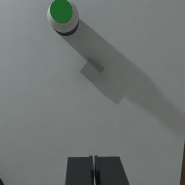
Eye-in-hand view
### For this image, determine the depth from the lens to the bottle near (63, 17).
29.0 centimeters

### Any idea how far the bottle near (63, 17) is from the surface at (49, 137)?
25.2 centimeters

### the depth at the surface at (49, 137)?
44.4 centimeters

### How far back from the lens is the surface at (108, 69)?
42.9 centimeters

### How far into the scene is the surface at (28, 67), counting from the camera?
41.9 centimeters

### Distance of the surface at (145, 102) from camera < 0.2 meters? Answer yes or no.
no

